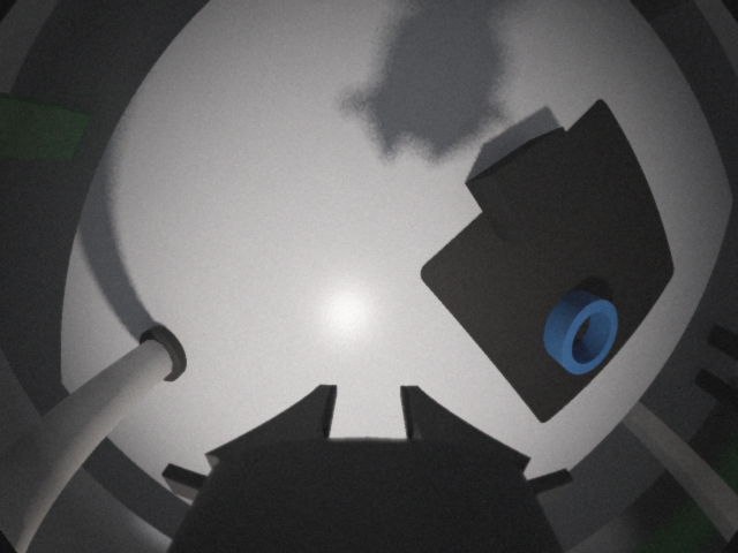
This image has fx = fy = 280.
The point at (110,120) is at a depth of 77.9 cm.
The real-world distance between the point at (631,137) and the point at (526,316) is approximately 35.4 cm.
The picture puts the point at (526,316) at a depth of 32.5 cm.
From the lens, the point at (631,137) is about 26.3 cm away.
